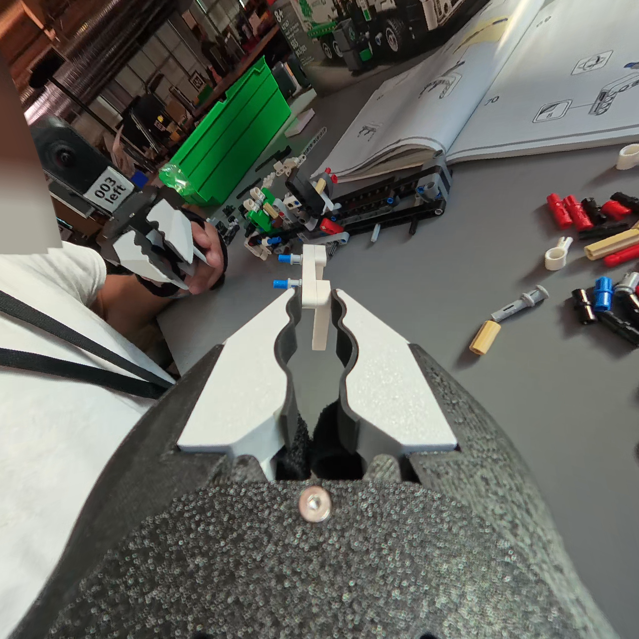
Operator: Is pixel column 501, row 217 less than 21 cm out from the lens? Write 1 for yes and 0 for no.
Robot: 1
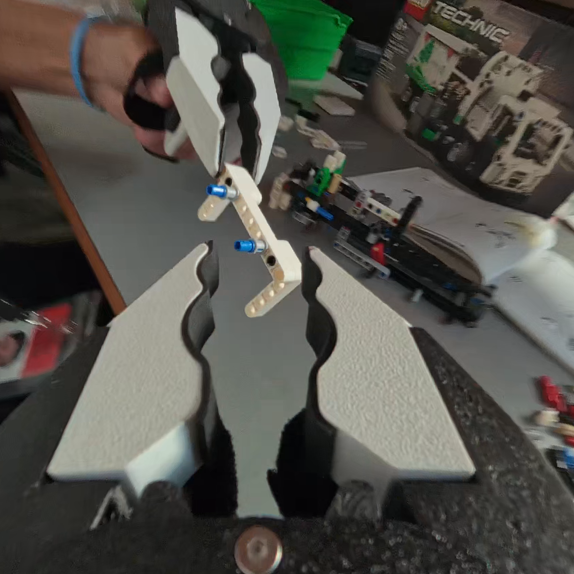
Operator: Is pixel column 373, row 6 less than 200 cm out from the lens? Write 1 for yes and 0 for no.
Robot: 1
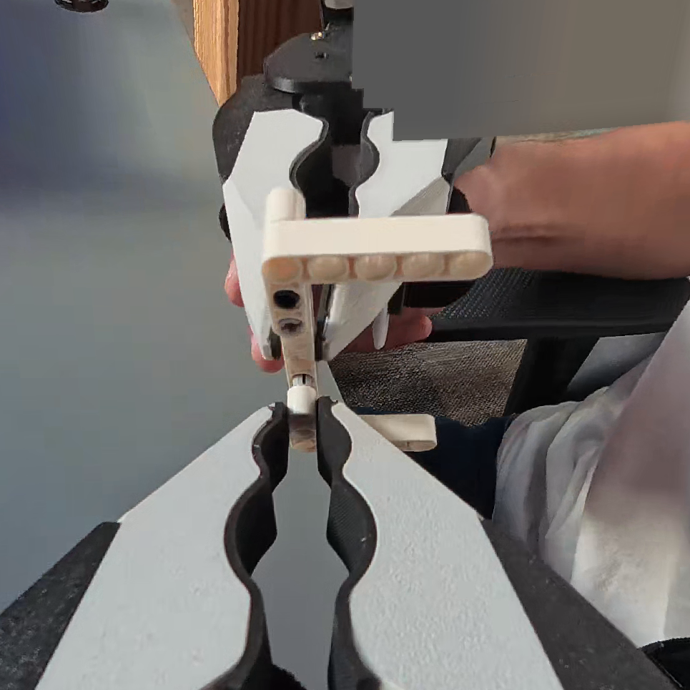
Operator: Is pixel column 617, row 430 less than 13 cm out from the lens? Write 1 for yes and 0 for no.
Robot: 0
